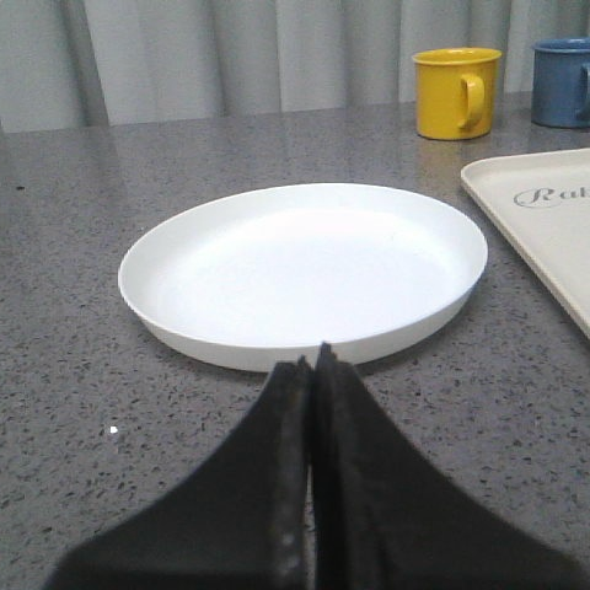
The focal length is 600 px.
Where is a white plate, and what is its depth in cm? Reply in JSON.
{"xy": [166, 277], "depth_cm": 32.7}
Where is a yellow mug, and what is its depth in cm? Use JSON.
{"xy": [457, 92], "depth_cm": 52.5}
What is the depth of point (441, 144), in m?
0.54
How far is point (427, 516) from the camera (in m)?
0.07
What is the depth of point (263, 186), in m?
0.48
